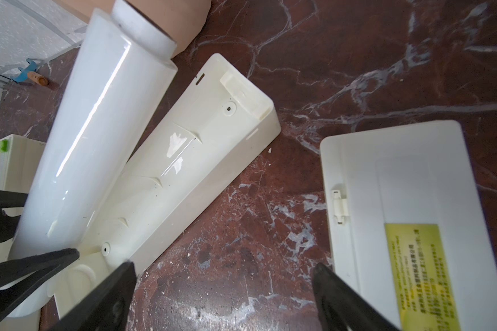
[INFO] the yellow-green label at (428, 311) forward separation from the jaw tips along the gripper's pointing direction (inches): 0.5
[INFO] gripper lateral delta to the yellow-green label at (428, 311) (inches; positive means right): 5.5
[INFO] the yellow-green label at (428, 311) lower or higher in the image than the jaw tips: lower
